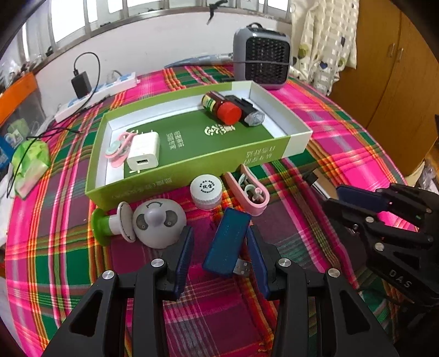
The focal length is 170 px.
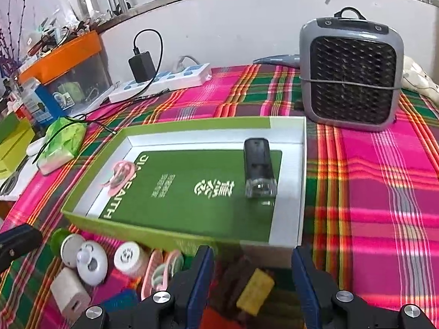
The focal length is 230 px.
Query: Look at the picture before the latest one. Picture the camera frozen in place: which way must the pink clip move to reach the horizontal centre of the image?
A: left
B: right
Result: B
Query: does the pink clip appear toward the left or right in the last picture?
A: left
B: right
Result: A
